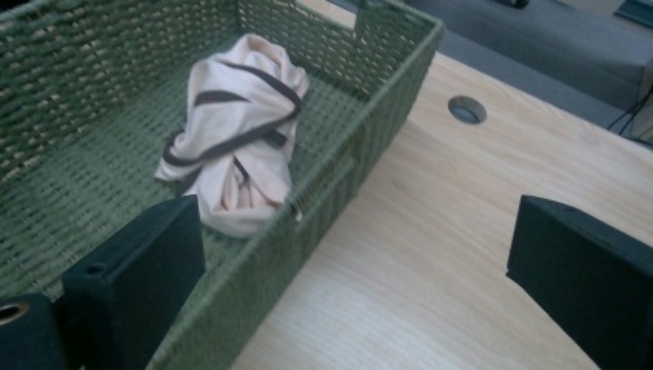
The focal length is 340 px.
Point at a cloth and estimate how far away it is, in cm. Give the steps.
Position in the image: (227, 154)
Edges: (188, 116), (291, 152)
Size in the image = √((291 - 188)² + (152 - 116)²) = 109 px
Actual size ≈ 9.7 cm
Distance = focal length × actual size / size in the image = 340 × 9.7 / 109 = 30.3 cm
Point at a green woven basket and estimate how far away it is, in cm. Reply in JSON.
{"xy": [100, 56], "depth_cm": 30.4}
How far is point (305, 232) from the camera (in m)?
0.24
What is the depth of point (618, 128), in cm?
136.5
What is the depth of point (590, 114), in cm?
141.7
